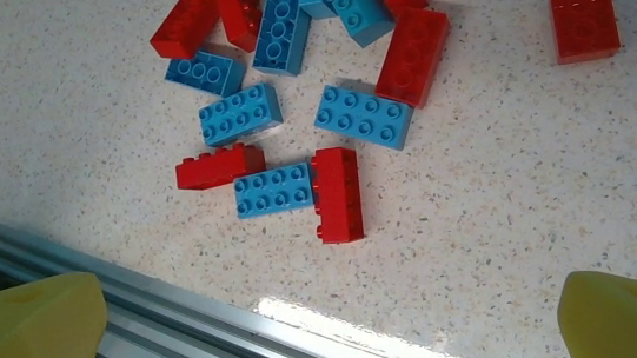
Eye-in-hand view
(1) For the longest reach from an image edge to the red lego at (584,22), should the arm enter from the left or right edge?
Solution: left
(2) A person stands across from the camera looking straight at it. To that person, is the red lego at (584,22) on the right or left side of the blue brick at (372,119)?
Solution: left
